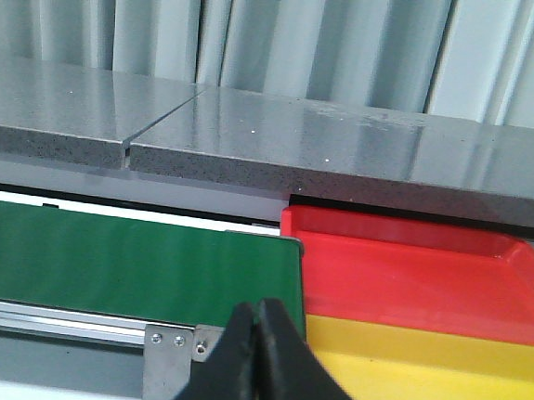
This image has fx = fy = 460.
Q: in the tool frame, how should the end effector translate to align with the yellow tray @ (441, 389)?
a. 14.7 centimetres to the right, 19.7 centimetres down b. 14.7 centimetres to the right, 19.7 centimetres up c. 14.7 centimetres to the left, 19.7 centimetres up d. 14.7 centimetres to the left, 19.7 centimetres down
a

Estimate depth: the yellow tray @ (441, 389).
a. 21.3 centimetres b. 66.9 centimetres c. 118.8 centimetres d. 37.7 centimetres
d

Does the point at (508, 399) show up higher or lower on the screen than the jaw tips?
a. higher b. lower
b

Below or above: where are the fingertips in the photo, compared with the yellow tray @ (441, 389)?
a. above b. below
a

